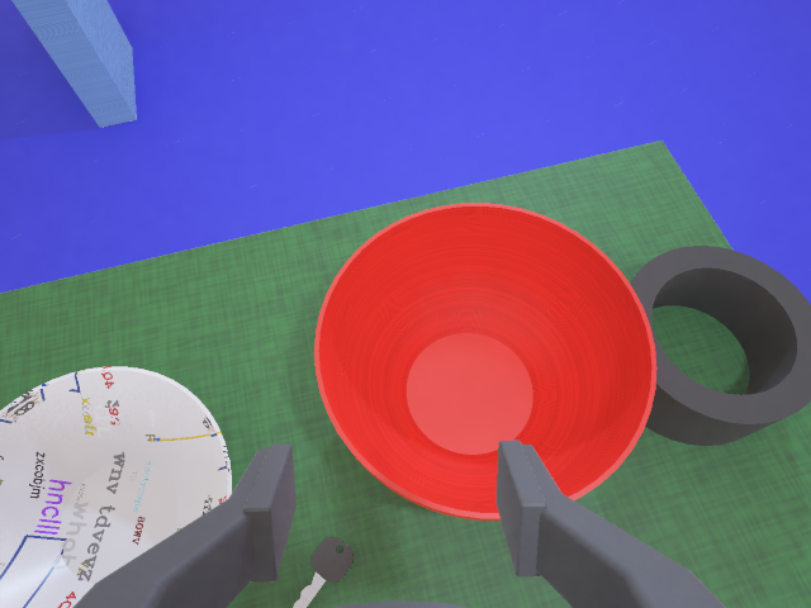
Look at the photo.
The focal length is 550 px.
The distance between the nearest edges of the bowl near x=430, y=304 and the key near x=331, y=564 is 5.4 cm.
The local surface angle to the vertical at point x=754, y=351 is 0 degrees.
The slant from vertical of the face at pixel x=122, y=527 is 90 degrees.
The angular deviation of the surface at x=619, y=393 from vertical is 19 degrees.
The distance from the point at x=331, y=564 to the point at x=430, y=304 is 15.5 cm.
